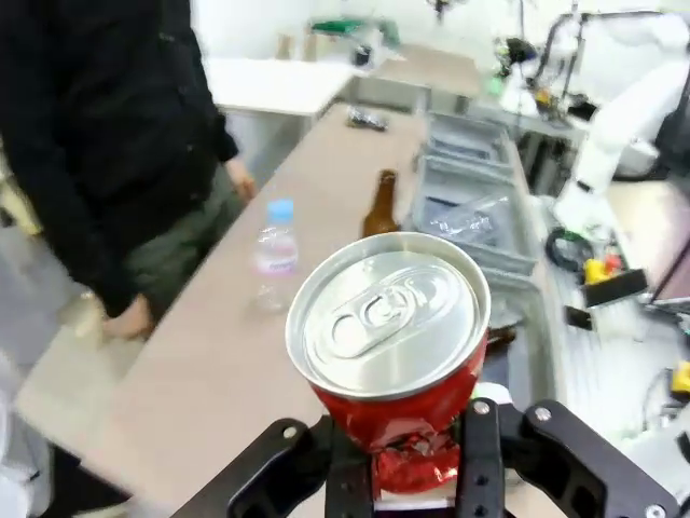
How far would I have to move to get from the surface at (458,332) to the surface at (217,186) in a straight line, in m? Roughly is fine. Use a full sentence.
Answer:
Going straight from the surface at (458,332) to the surface at (217,186) covers 0.8 meters.
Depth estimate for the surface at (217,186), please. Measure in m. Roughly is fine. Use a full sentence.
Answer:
Seen from the camera, the surface at (217,186) lies at a depth of 0.8 meters.
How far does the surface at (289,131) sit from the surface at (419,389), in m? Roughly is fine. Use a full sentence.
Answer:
The surface at (289,131) lies at a distance from the surface at (419,389) of about 2.9 meters.
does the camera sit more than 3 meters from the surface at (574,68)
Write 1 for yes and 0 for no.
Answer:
0
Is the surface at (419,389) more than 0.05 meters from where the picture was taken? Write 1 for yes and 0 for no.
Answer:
1
